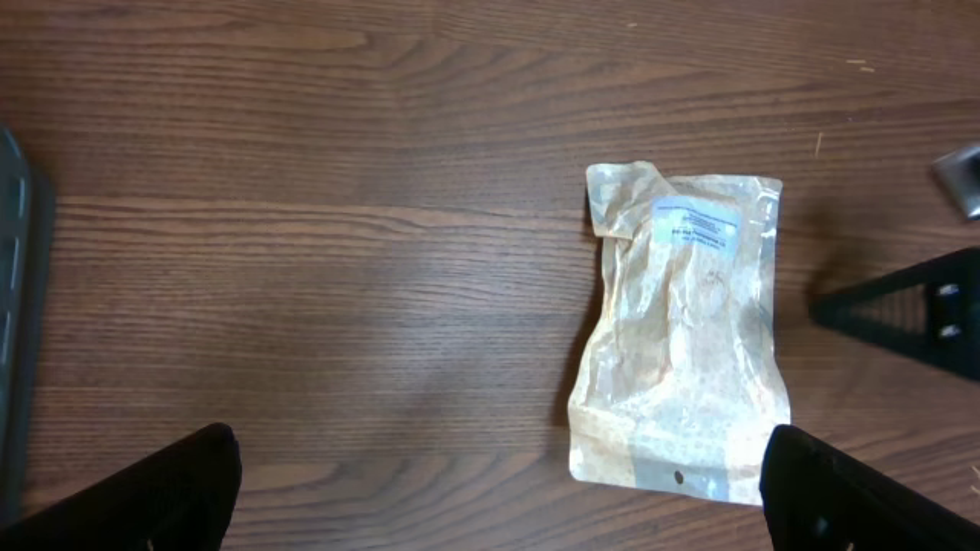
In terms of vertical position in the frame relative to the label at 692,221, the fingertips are further down.
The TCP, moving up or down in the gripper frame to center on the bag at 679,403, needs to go 0.134 m down.
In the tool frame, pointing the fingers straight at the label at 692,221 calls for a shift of 0.134 m right and 0.040 m down.
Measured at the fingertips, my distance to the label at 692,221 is 0.281 m.
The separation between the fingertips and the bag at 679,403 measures 0.247 m.
